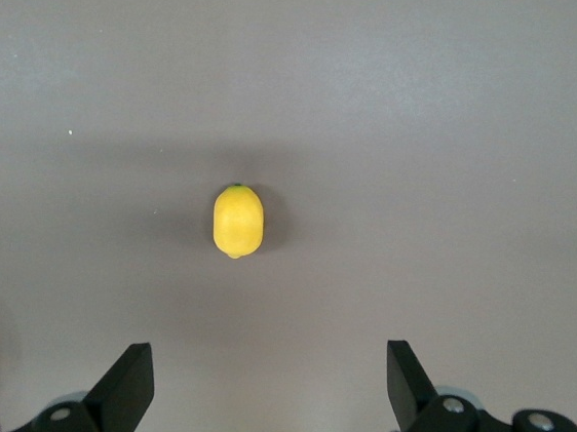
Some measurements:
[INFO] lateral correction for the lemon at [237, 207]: left
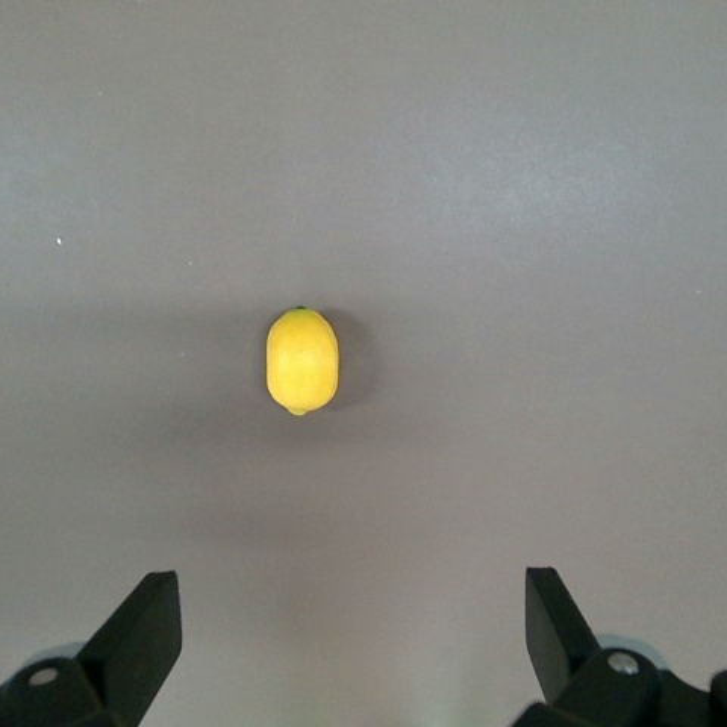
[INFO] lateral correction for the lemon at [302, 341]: left
